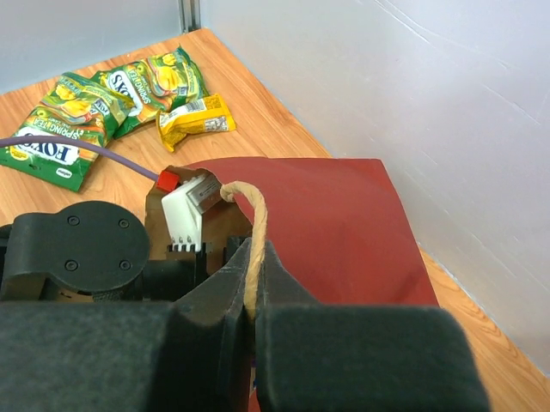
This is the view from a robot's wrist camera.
**Question:** Which is further into the scene, the spot at pixel (x=498, y=327) or the spot at pixel (x=182, y=81)? Return JSON.
**Answer:** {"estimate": "spot at pixel (x=182, y=81)"}

**Question:** Give me the depth of the spot at pixel (x=486, y=34). I need it in m. Return JSON.
**Answer:** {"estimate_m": 0.289}

**Question:** Taking depth into account, what's the distance between the spot at pixel (x=486, y=34) and the spot at pixel (x=512, y=360) in m? Return JSON.
**Answer:** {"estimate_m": 0.393}

**Question:** Guess how far the spot at pixel (x=424, y=233) is from the lens. I need it in m. Return JSON.
**Answer:** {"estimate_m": 0.467}

**Question:** Of the spot at pixel (x=160, y=107) and the spot at pixel (x=512, y=360), which one is farther from the camera? Return JSON.
**Answer:** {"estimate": "spot at pixel (x=160, y=107)"}

**Question:** how about the spot at pixel (x=501, y=37), is it farther than 0.54 metres from the camera
Return JSON.
**Answer:** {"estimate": false}

**Question:** Tell me how far it is between the spot at pixel (x=182, y=81) and the spot at pixel (x=501, y=37). I need it in m. Return JSON.
**Answer:** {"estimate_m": 0.438}

